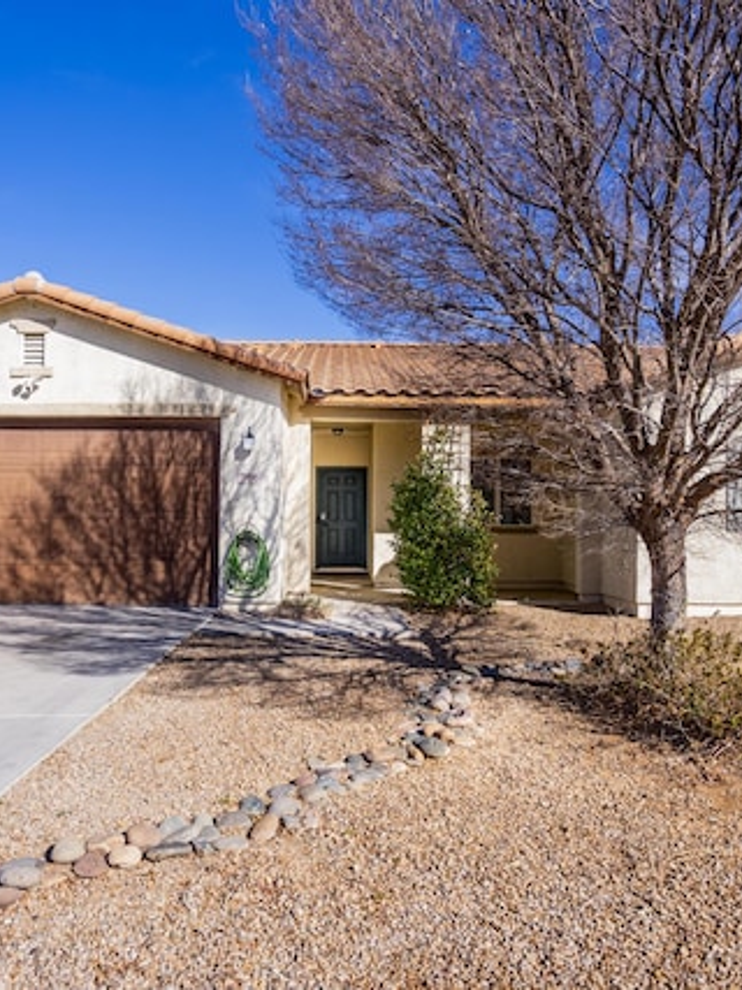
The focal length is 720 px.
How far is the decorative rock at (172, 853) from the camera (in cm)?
330.3
